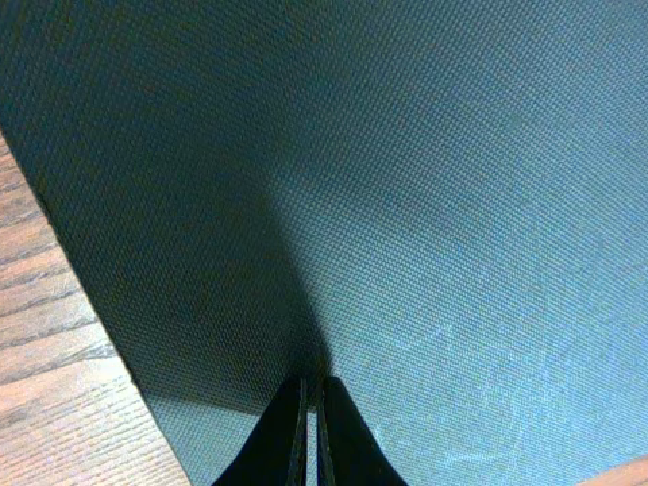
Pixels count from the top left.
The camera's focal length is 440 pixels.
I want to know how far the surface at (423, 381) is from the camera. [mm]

Approx. 119 millimeters

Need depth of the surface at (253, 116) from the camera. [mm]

Approx. 99 millimeters

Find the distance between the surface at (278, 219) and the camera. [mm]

Approx. 104 millimeters

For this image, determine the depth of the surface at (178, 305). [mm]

Approx. 103 millimeters

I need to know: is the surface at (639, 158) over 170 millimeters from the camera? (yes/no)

No

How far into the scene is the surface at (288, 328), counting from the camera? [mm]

Approx. 108 millimeters

